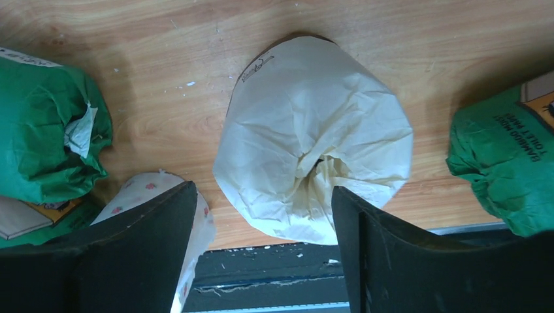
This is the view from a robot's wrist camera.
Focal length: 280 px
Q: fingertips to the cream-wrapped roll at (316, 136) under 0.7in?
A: no
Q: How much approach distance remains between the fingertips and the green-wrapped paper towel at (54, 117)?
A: around 0.075m
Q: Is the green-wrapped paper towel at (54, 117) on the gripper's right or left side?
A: left
